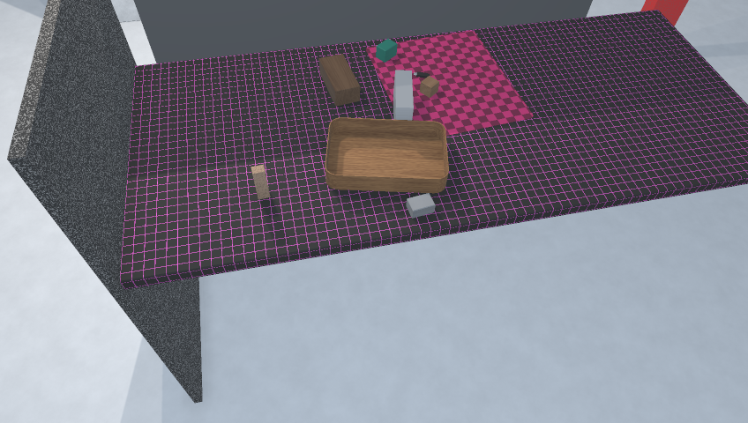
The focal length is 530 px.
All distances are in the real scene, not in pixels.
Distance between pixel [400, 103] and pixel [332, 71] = 199 millimeters
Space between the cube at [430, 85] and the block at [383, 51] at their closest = 126 millimeters
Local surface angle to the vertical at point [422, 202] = 89°
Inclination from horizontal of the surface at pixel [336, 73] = 0°
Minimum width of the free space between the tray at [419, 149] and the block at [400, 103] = 6 millimeters
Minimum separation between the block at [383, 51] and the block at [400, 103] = 116 millimeters
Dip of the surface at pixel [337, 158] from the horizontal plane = 0°
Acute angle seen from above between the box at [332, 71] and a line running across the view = 70°
